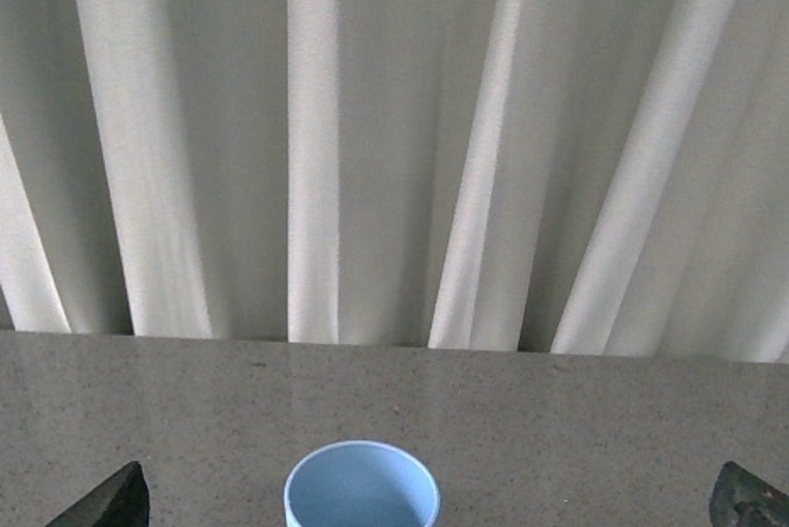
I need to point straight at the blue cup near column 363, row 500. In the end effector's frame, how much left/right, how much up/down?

left 0.7 cm, then down 19.9 cm

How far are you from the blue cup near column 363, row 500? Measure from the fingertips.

about 29.1 cm

